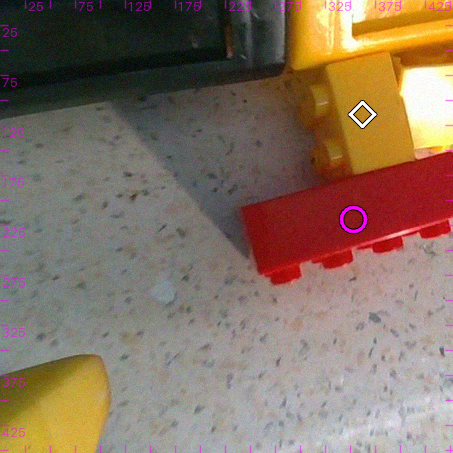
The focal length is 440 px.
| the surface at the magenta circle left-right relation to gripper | Right. |
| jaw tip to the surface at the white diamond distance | 7.3 centimeters. |
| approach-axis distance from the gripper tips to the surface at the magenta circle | 4.0 centimeters. |
